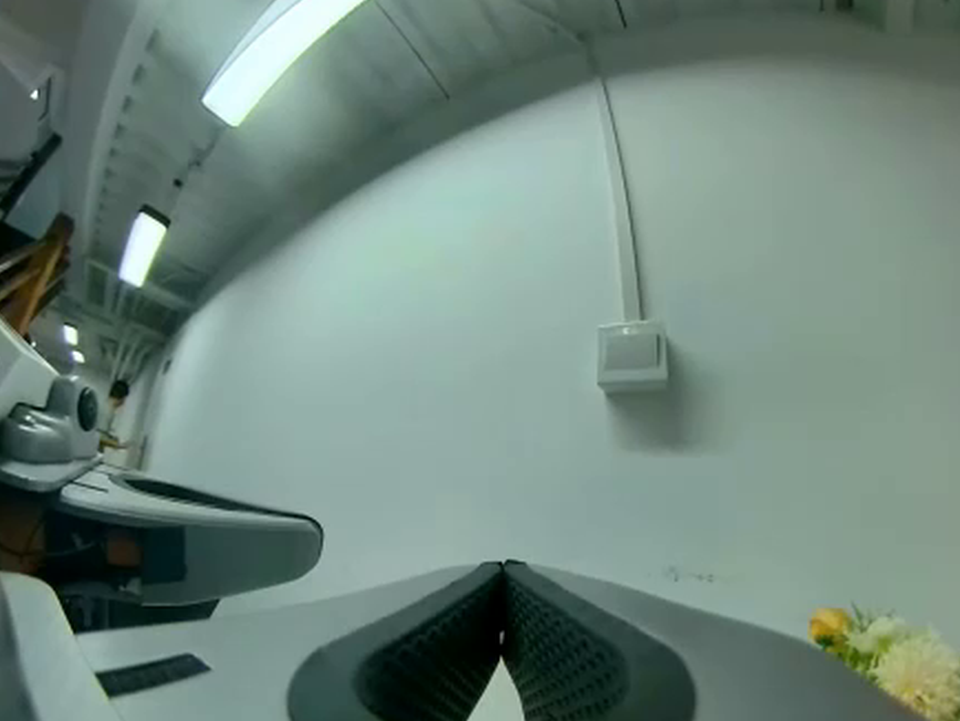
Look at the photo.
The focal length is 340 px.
the small wall box width: 0.083 m
camera range to the small wall box: 0.395 m
